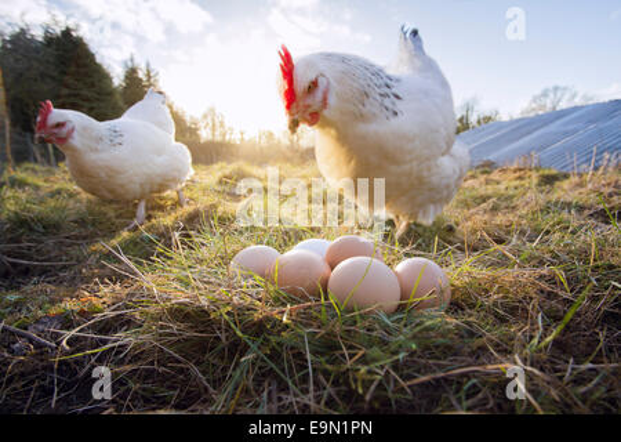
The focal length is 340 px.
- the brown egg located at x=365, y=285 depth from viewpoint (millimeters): 234
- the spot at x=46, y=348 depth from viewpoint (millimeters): 232
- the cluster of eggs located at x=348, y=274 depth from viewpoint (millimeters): 241
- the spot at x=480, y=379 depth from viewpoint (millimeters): 186
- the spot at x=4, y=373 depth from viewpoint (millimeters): 221
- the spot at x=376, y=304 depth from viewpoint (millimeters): 228
